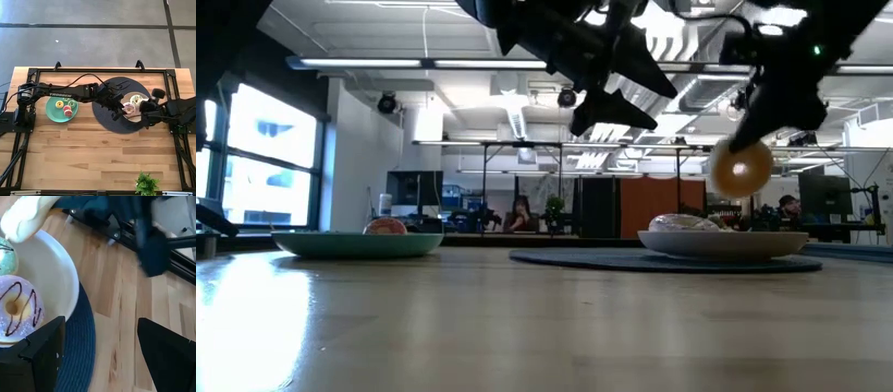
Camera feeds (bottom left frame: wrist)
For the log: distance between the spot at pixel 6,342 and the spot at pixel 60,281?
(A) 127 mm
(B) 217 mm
A
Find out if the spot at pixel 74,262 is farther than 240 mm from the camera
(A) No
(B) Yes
B
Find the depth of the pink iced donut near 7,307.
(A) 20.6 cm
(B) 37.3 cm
A
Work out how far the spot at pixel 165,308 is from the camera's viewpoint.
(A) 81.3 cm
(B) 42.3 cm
B
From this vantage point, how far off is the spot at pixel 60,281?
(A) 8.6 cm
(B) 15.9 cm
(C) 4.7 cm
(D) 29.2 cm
D
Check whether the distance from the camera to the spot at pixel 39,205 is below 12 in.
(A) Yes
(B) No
A
